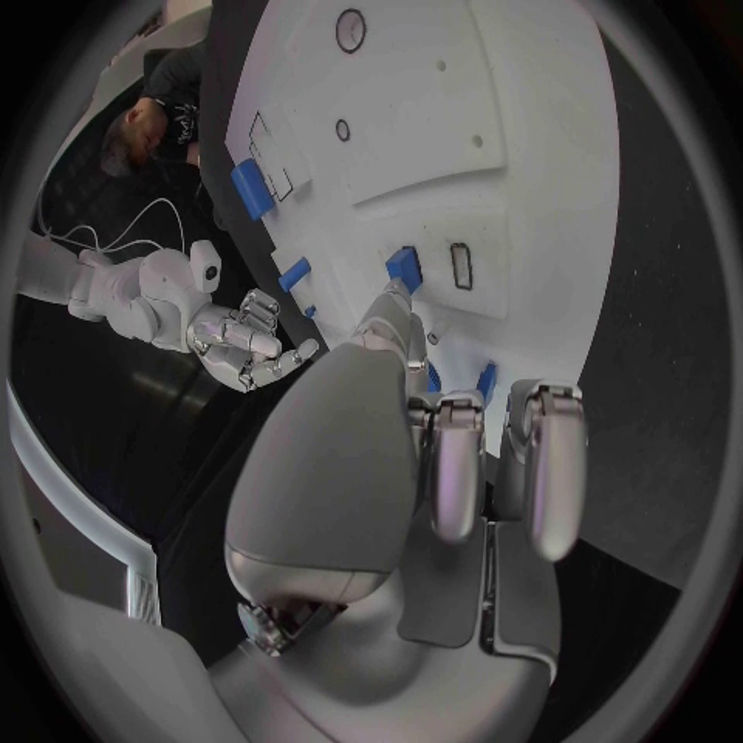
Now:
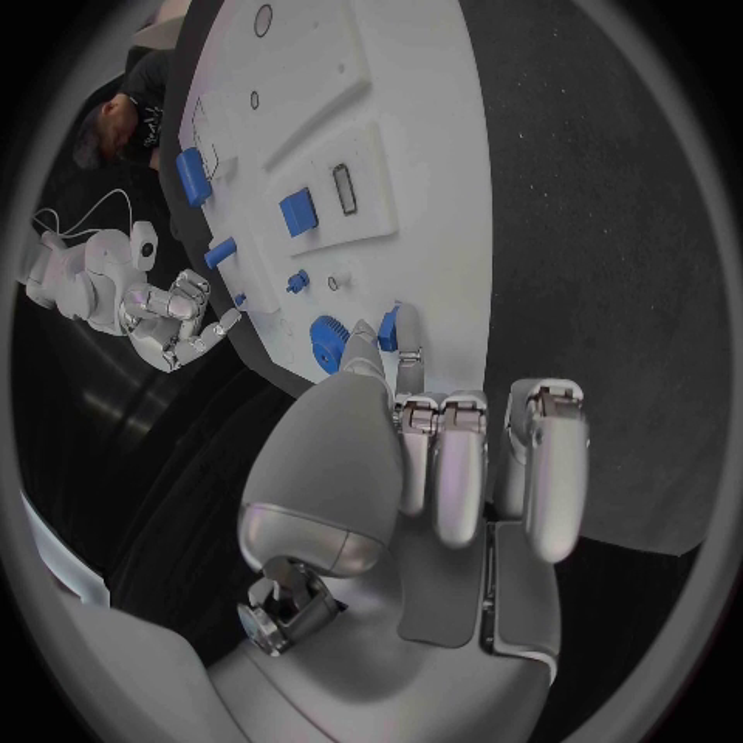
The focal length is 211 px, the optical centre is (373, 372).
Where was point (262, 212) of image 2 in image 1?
[344, 242]
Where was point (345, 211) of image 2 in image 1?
[458, 284]
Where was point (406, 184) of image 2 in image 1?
[524, 279]
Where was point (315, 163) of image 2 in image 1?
[428, 229]
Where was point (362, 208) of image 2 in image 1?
[479, 289]
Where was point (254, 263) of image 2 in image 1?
[332, 286]
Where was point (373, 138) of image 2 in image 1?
[503, 231]
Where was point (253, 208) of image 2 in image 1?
[331, 234]
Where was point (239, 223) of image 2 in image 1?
[314, 247]
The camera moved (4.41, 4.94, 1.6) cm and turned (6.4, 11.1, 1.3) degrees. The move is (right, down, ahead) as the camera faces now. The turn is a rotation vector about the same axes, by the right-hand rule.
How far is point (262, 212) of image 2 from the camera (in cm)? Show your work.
In image 1: (344, 242)
Lens distortion: too large to triangulate
Depth by eye ≈ 16.8 cm
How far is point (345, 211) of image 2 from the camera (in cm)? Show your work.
In image 1: (458, 284)
Lens distortion: too large to triangulate
Depth by eye ≈ 11.5 cm
